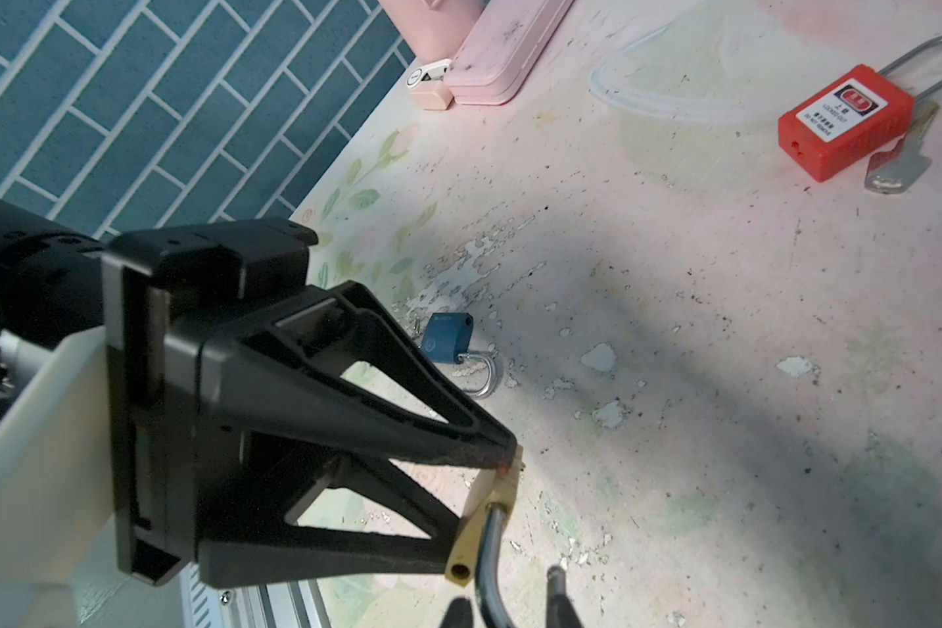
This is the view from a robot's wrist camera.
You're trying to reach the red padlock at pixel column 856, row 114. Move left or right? Right
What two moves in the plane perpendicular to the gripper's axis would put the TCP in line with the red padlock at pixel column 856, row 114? 18.6 cm to the right; 9.3 cm up
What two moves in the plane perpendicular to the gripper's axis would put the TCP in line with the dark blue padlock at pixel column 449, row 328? 3.5 cm to the left; 3.9 cm down
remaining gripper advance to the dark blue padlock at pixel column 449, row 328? Approximately 24.6 cm
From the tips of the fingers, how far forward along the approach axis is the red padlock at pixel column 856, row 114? Approximately 19.6 cm
